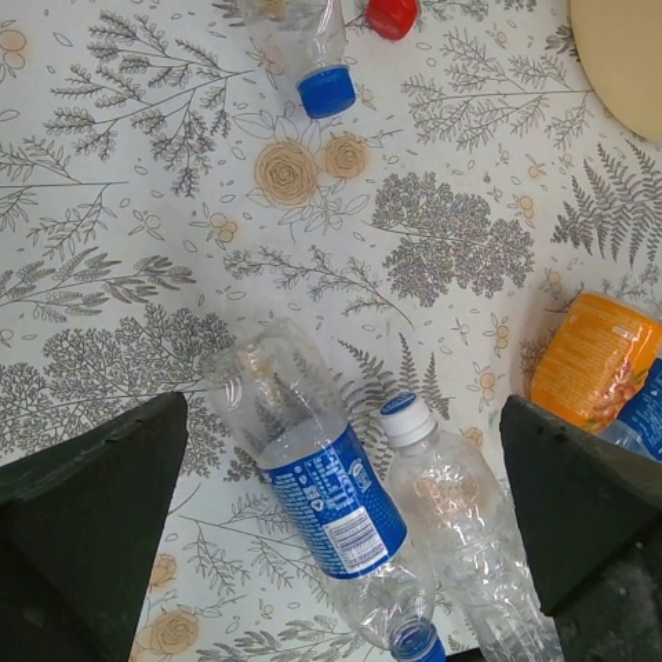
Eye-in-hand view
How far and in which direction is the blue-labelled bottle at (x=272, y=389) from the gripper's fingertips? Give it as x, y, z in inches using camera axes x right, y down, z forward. [-1.5, 0.4, 5.7]
